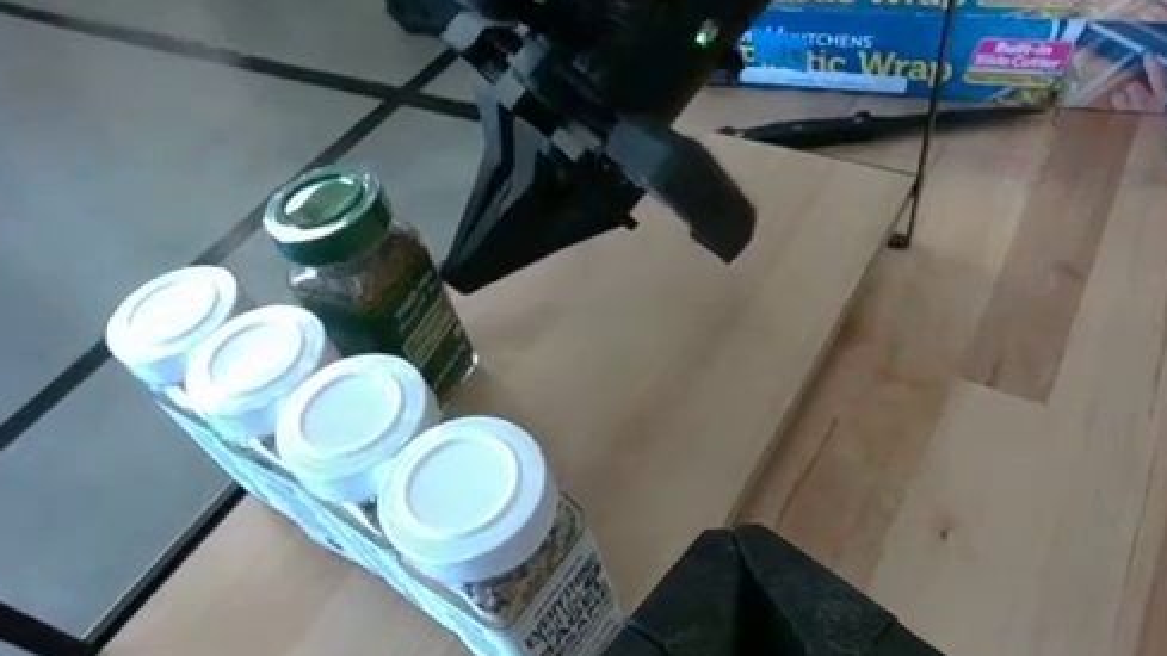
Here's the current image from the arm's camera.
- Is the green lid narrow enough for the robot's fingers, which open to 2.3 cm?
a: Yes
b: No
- b: No
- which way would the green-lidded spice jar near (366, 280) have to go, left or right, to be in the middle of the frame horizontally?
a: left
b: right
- b: right
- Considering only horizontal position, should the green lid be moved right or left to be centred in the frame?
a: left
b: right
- b: right
